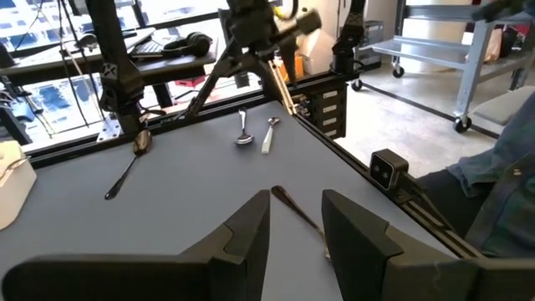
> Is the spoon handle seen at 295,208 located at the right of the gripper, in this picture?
Yes.
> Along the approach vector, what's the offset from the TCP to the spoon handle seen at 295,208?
243 mm.
